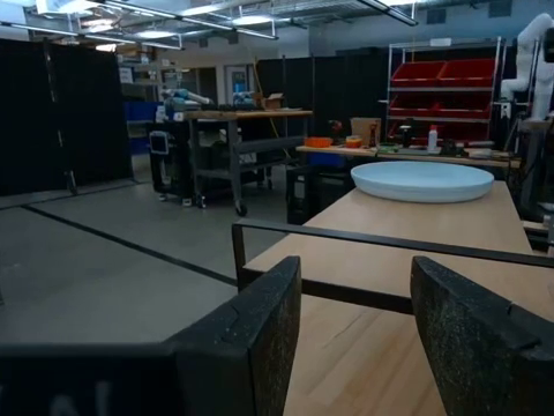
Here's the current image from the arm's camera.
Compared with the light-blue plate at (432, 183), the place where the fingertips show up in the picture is lower.
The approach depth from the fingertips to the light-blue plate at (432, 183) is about 35 centimetres.
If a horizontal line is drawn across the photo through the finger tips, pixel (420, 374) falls below it.
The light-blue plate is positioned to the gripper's right.
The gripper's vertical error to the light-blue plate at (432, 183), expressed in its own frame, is 7 centimetres down.
